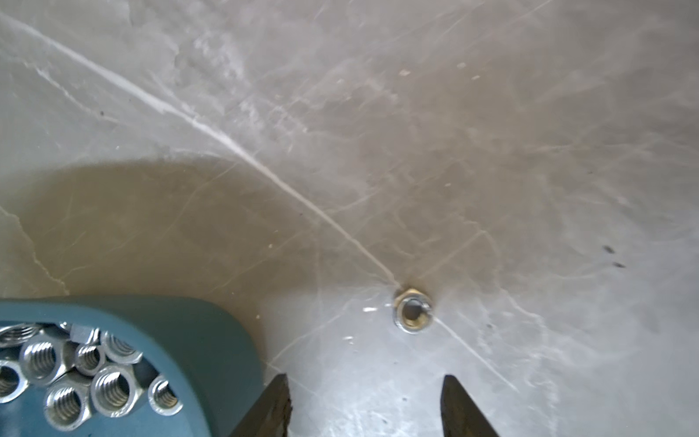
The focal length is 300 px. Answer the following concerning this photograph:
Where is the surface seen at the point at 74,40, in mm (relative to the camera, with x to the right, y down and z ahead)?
(-157, -95, 175)

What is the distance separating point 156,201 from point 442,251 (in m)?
0.157

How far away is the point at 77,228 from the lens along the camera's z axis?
0.559ft

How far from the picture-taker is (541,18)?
15.3 cm

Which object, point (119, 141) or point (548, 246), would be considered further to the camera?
point (119, 141)

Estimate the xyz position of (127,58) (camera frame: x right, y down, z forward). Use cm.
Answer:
(-12.5, -8.4, 17.2)

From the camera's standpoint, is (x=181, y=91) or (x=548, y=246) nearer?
(x=548, y=246)

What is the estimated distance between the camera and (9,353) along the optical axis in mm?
158

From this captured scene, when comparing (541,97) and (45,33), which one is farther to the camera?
(45,33)

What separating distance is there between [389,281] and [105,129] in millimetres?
177

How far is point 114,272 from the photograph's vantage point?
167 mm

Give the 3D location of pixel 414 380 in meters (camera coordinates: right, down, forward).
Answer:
(0.033, 0.077, 0.150)

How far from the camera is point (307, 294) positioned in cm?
15.6

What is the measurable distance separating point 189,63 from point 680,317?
283mm

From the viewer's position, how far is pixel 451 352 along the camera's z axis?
0.488 ft

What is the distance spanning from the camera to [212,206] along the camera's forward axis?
0.537 ft

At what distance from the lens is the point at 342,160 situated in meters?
0.158

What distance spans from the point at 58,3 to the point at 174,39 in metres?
0.074

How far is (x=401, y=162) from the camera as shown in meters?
0.156

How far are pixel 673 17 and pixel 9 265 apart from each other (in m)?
0.379

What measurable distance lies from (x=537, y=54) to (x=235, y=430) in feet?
0.641
